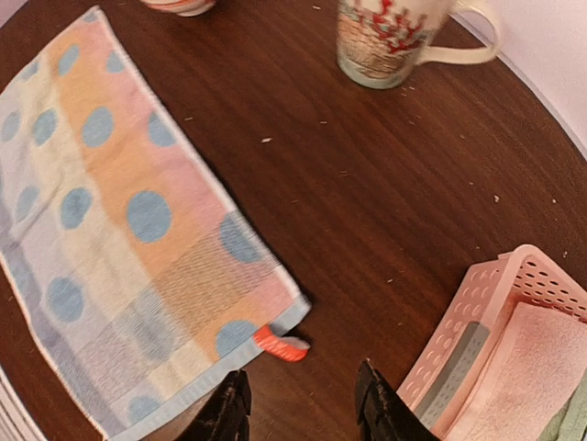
> How much distance separates the camera from the red tag at (280, 344)?
a. 0.224 meters
b. 0.470 meters
a
> Need to know if the spot at pixel (244, 216) is further from the camera than the spot at pixel (315, 17).
a. Yes
b. No
b
> Range to the spot at pixel (294, 165)?
a. 0.152 meters
b. 0.263 meters
b
